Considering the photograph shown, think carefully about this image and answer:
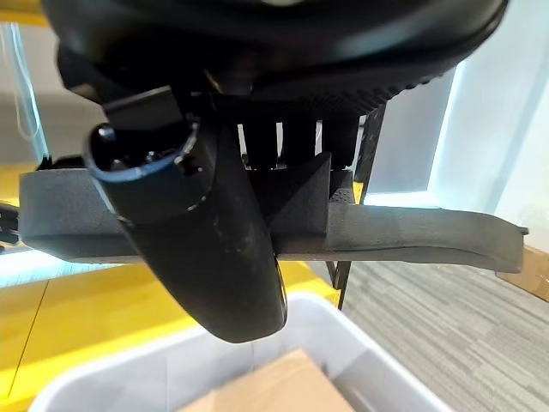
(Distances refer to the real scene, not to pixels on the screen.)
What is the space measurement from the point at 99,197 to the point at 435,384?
3.323ft

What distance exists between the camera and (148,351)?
1.141 feet

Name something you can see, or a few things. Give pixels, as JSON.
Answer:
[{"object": "dark grey bar", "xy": [412, 232]}]

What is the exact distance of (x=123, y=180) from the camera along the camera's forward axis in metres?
0.053

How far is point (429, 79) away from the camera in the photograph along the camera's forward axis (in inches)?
2.23

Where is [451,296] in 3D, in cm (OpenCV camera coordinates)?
(76.0, 35.7, 110.5)

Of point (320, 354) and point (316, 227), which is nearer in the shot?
point (316, 227)

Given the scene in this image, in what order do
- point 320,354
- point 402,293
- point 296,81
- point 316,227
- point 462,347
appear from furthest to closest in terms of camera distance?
1. point 402,293
2. point 462,347
3. point 320,354
4. point 316,227
5. point 296,81

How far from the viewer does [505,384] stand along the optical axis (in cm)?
75.5

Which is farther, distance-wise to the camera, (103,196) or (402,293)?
(402,293)

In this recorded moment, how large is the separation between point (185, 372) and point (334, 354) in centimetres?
23.1

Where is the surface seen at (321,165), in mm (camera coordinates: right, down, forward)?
(16, -16, 86)

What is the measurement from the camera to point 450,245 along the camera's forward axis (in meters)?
0.086

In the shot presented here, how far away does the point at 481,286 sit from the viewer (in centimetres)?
116.9

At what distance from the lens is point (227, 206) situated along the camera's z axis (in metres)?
0.061

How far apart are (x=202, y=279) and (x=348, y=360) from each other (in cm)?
41.0

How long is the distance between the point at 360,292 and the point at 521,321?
0.591 metres

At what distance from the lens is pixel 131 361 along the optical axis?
1.104 ft
